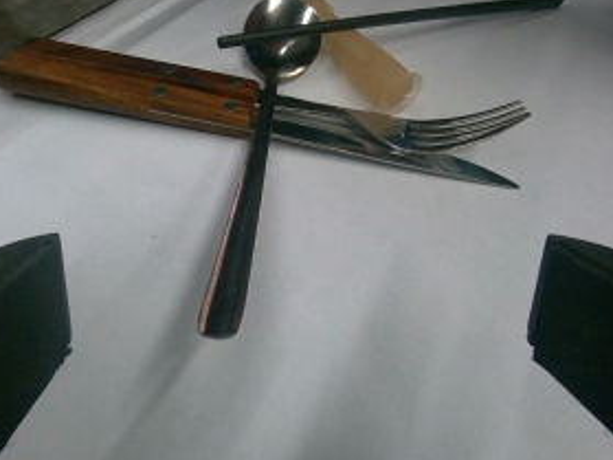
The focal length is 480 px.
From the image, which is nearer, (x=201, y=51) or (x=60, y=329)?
(x=60, y=329)

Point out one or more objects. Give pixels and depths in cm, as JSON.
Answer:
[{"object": "wooden-handled knife", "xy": [128, 86], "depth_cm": 17.4}, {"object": "fork", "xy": [449, 124], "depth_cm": 21.0}, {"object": "dark spoon", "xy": [251, 174], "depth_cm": 15.6}, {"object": "black chopstick", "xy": [394, 20], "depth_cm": 23.9}]

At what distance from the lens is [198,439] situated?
0.12m

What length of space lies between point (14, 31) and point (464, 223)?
0.19 meters

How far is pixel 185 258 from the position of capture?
0.487 feet

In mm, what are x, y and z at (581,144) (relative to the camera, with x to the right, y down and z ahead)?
(122, -39, 227)

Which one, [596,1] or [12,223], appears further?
[596,1]

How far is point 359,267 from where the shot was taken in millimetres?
161

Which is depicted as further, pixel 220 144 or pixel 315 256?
pixel 220 144

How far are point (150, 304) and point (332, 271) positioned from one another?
0.192ft

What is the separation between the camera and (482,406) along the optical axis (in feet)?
0.46

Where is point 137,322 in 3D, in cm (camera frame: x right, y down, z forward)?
(-4.9, 2.6, 13.3)

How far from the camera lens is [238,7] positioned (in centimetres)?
24.4

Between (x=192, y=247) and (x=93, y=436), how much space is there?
0.06 meters

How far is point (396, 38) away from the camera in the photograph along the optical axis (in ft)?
0.83

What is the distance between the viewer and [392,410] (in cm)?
13.4

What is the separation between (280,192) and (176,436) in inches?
3.49

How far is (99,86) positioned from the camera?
171 millimetres
